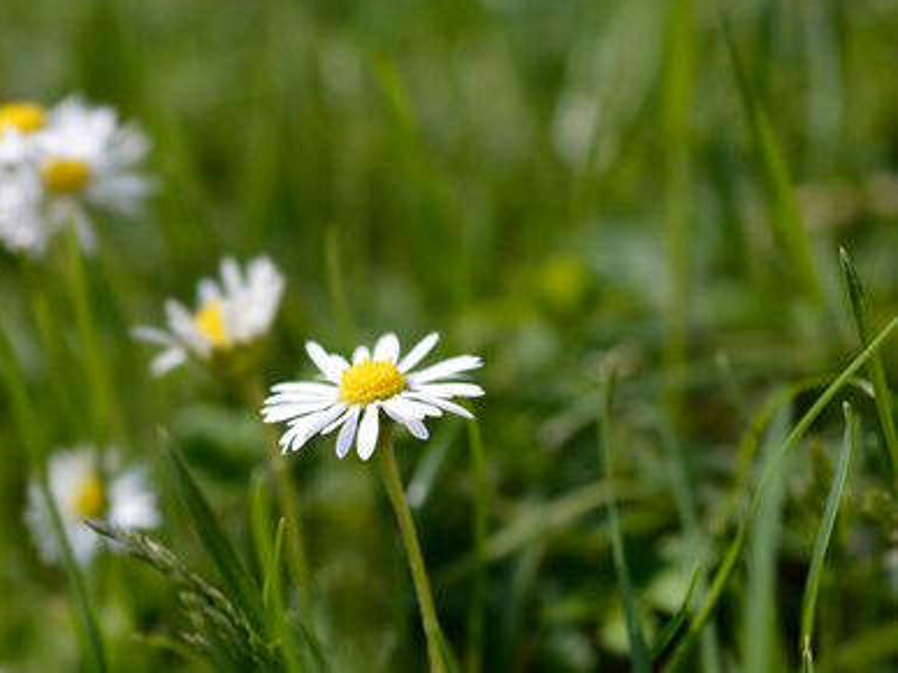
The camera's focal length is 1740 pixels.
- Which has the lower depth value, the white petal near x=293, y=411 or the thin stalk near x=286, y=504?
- the white petal
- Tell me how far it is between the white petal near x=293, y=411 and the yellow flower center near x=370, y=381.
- 0.010m
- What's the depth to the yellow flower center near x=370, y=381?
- 0.200m
